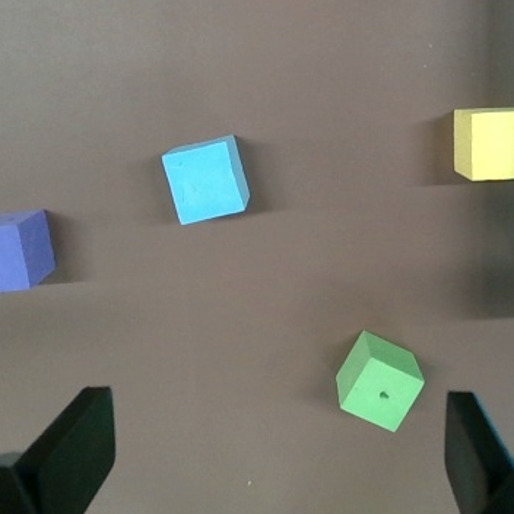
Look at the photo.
[request] left/right distance from the fingertips to the blue block at 2,253
Give it in m.
[reply] 0.263 m left.
[request] Checking: how far is the blue block at 2,253 from my camera right now (m)?
[reply] About 0.487 m.
